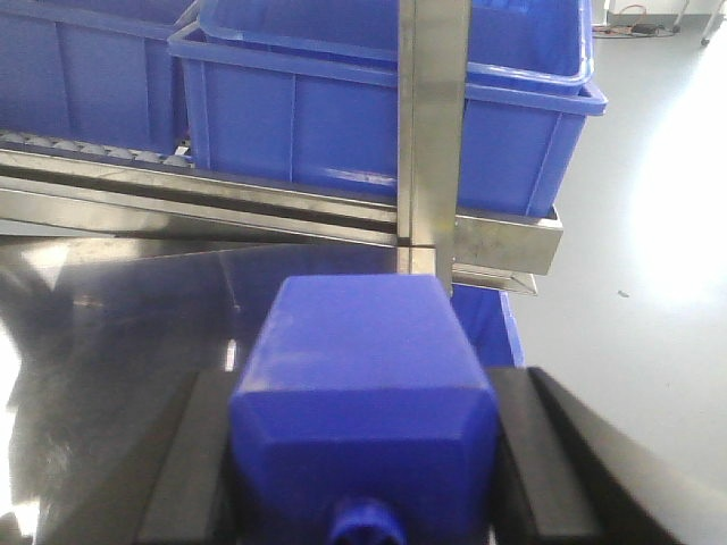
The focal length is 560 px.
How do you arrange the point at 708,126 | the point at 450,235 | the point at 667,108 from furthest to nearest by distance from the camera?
1. the point at 667,108
2. the point at 708,126
3. the point at 450,235

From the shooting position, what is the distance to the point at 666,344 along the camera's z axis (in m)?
1.630

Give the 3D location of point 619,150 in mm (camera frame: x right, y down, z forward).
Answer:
(1285, -514, 2834)

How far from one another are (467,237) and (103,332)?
0.404 metres

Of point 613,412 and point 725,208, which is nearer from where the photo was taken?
point 613,412

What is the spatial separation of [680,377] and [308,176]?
132.1 centimetres

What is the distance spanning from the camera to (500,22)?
859mm

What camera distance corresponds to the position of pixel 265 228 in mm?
652

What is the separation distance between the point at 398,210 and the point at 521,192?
0.158 m

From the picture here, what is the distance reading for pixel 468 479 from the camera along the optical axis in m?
0.082

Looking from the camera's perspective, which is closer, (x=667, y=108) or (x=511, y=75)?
(x=511, y=75)

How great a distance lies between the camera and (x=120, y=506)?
0.075m

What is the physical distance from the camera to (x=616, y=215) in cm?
227.2

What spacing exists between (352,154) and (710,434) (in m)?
1.230

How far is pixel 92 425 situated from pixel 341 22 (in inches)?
23.69

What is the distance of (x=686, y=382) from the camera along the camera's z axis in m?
1.505

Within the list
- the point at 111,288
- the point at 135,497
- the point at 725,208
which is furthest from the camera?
the point at 725,208

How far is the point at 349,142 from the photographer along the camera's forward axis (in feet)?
2.132

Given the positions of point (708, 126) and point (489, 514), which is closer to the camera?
point (489, 514)

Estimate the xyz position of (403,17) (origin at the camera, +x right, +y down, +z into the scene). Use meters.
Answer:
(0.036, -0.208, 0.498)

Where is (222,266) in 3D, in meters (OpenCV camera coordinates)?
(-0.152, 0.015, 0.604)

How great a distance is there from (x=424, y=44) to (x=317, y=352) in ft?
1.542

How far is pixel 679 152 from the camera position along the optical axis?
280.0 centimetres
